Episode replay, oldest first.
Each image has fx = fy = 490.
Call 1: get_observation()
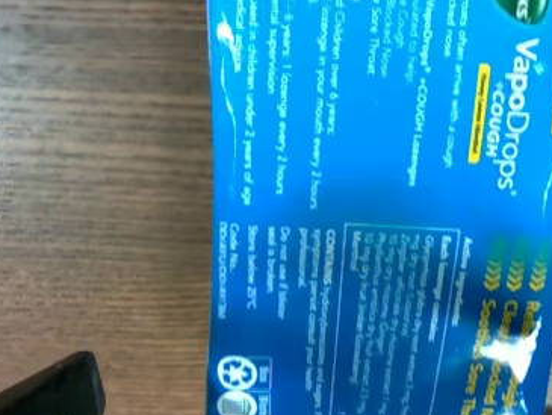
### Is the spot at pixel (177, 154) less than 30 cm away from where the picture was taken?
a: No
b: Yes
b

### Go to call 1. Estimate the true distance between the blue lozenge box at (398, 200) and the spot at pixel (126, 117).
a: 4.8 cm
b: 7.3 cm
b

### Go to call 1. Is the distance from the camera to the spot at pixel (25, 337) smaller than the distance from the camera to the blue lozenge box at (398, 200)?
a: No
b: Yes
a

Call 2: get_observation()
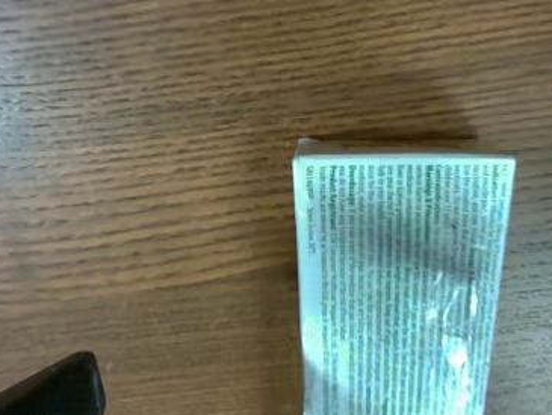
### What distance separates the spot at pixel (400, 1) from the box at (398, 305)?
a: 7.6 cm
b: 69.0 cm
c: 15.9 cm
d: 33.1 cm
a

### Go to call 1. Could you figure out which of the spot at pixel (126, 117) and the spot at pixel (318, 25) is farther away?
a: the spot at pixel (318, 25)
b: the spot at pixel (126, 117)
b

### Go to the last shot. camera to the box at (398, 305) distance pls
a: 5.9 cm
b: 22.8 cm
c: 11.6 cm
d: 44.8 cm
c

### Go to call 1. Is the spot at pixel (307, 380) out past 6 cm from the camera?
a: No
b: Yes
b

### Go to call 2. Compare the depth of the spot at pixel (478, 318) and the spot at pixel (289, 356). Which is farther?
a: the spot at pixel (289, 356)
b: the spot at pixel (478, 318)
a

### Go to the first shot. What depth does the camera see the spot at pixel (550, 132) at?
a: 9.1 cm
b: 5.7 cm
a

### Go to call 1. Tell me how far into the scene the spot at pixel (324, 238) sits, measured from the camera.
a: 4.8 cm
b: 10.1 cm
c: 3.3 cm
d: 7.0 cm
b

